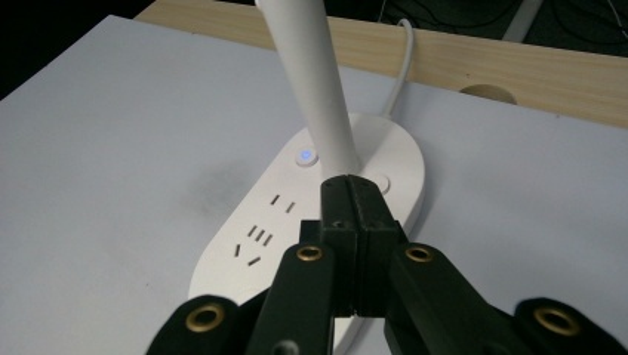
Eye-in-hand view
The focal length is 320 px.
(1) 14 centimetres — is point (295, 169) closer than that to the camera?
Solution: no
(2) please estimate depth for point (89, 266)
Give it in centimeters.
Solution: 24.9
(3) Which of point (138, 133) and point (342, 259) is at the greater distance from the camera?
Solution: point (138, 133)
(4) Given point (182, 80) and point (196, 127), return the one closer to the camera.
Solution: point (196, 127)
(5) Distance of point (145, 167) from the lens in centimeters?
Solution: 29.2
